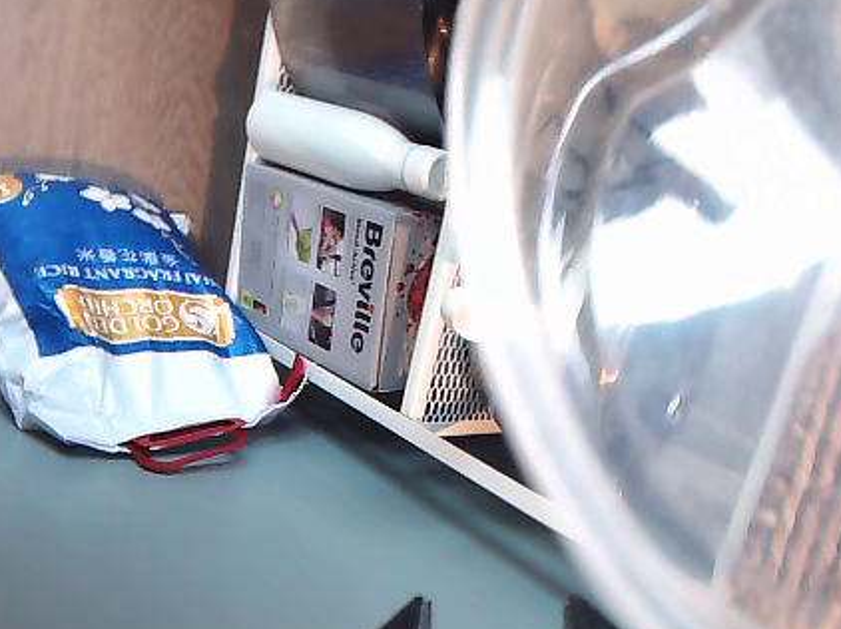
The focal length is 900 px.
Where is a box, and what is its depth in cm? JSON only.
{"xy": [335, 261], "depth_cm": 89.4}
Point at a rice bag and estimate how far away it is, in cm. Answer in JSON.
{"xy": [118, 347], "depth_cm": 83.6}
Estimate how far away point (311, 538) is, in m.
0.724
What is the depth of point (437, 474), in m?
0.905
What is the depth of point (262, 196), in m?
0.978
